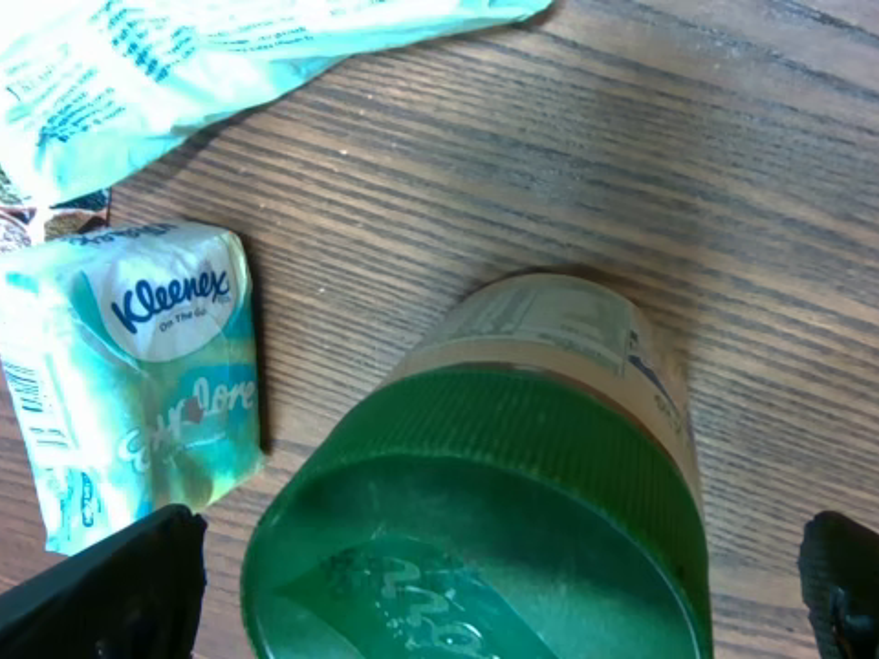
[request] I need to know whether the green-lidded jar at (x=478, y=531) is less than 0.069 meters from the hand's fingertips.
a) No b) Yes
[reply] b
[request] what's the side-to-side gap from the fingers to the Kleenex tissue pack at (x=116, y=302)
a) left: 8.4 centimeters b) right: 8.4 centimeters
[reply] a
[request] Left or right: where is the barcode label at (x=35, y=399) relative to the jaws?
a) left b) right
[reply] a
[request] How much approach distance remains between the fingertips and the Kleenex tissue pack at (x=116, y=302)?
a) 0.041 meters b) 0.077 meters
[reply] a
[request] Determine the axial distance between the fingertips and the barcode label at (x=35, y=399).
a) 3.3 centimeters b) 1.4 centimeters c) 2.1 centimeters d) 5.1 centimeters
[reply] a
